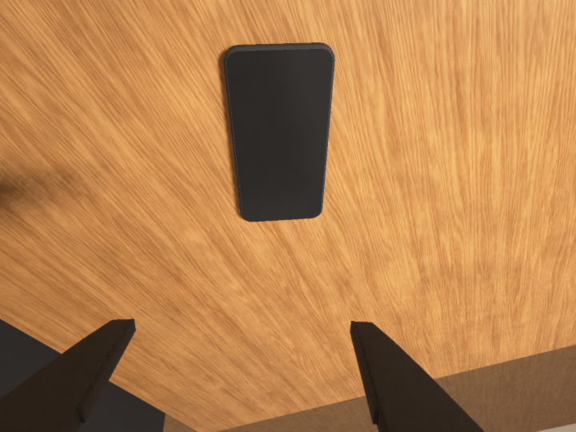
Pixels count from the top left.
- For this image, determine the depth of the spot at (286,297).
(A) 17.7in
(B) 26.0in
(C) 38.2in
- A
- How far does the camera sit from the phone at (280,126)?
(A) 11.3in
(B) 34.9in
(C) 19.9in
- A
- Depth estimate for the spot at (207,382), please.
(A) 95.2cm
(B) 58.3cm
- B
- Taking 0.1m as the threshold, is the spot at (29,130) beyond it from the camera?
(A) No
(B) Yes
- B
